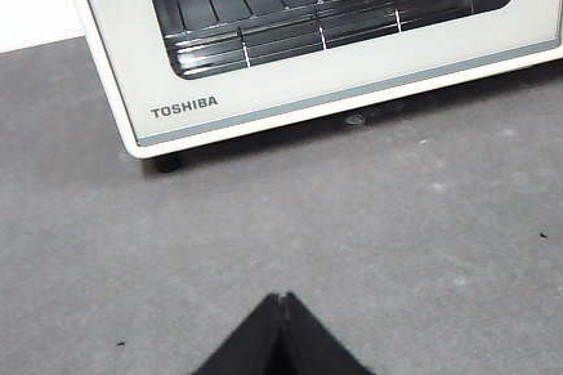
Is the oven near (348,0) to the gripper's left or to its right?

right

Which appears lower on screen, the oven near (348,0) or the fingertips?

the fingertips

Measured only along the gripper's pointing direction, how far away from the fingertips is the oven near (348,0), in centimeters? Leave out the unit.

26.5

